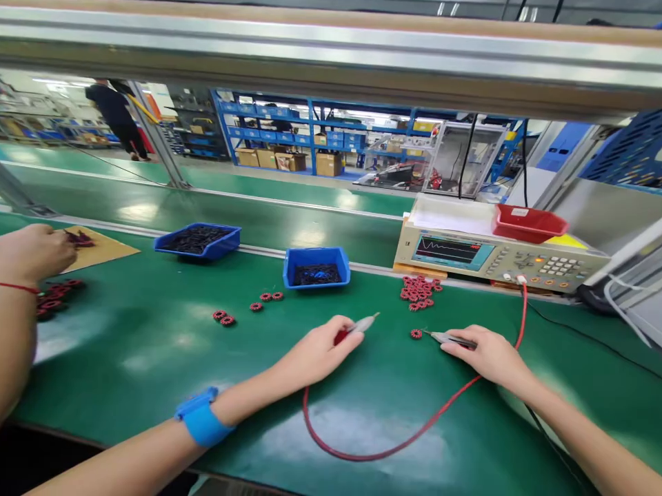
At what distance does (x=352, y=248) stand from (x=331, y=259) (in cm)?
119.8

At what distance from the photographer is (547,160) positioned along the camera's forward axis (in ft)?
2.389

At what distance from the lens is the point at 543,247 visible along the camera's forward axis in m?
0.349

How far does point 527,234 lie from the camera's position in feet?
1.202

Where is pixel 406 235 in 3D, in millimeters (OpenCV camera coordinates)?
(162, -37, 444)

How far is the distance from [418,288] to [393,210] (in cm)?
111.7

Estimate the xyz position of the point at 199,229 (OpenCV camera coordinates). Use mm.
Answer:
(-309, -58, 607)

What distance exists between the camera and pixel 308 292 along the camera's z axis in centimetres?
45.4

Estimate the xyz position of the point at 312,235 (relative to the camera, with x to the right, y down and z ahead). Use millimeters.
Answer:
(-151, -147, 2015)

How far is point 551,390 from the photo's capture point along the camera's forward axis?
0.605ft

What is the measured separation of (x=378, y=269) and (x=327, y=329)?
25.4 centimetres

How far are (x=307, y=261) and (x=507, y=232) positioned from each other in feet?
1.448

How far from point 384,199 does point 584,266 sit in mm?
1108

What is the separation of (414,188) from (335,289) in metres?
1.426

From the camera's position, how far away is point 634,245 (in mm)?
298

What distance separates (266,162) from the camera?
5086 mm

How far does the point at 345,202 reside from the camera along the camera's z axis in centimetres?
536.3

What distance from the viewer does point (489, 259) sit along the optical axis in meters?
0.406
